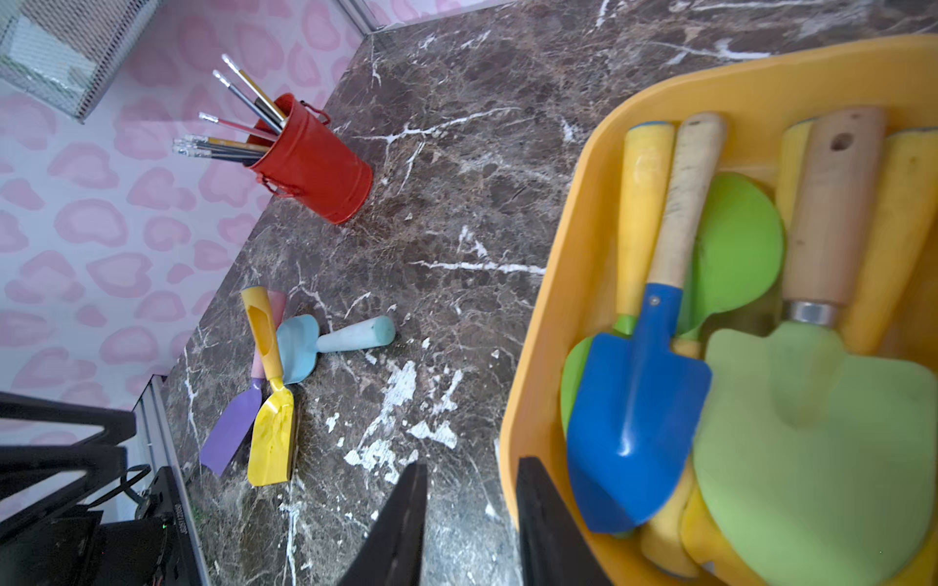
Operator: I'm aiming for the yellow shovel seen at (271, 436): left or right from here?
(A) right (B) left
Robot: (B) left
Operator: From the jaws, how far left or right is the pale blue shovel seen at (299, 349)?
(A) 19.4 centimeters to the right (B) 19.4 centimeters to the left
Robot: (B) 19.4 centimeters to the left
Operator: Say the move that gets the fingers lined up with the storage box seen at (558, 283).
(A) 5.2 centimeters to the left and 1.0 centimeters up (B) 5.2 centimeters to the right and 1.0 centimeters up
Robot: (B) 5.2 centimeters to the right and 1.0 centimeters up
Operator: What forward advance puts the fingertips level with the light green shovel seen at (812, 457)?
(A) 3.2 centimeters (B) 0.9 centimeters (C) 6.1 centimeters (D) 1.7 centimeters
Robot: (A) 3.2 centimeters
Operator: Distance, please: fingertips to the purple shovel seen at (231, 431).
(A) 84.2 centimeters (B) 28.1 centimeters (C) 40.5 centimeters (D) 58.4 centimeters
Robot: (C) 40.5 centimeters
Operator: Need the left-right offset of the light green shovel seen at (812, 457) wrt the fingertips.
(A) 14.3 centimeters to the right (B) 14.3 centimeters to the left
Robot: (A) 14.3 centimeters to the right
Operator: The pale blue shovel seen at (299, 349) — how far ahead of the fingertips along the approach axis?
(A) 11.9 centimeters (B) 24.9 centimeters (C) 108.9 centimeters (D) 52.1 centimeters
Robot: (B) 24.9 centimeters
